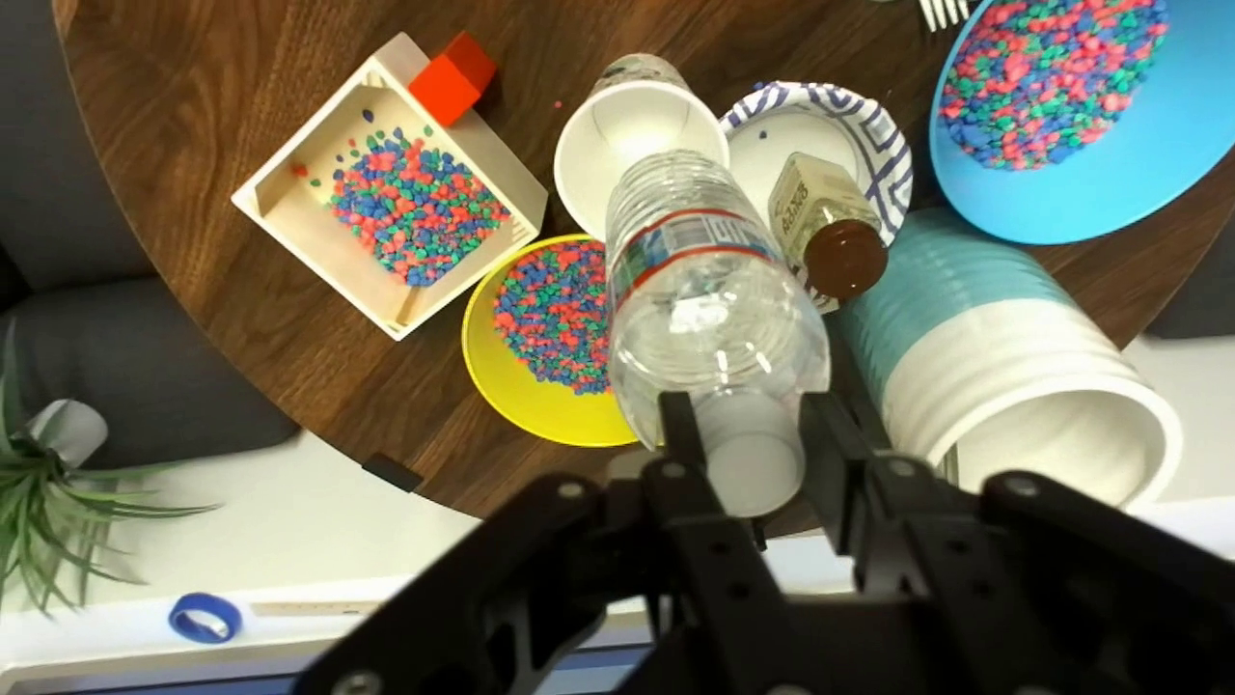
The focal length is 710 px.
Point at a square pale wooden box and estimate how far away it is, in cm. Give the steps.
Position in the image: (503, 179)
Edge pixels: (321, 278), (480, 118)
Span in pixels = sqrt((480 - 321)^2 + (278 - 118)^2) = 226 px
Real span: about 14.4 cm
Distance from the camera = focal length * real span / span in pixels = 710 * 14.4 / 226 = 45.2 cm
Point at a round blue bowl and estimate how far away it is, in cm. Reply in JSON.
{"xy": [1148, 144], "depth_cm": 43.5}
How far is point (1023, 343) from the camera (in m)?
0.370
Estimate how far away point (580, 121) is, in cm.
34.4
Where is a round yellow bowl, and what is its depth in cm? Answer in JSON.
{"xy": [510, 395], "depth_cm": 52.6}
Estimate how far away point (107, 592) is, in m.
1.081
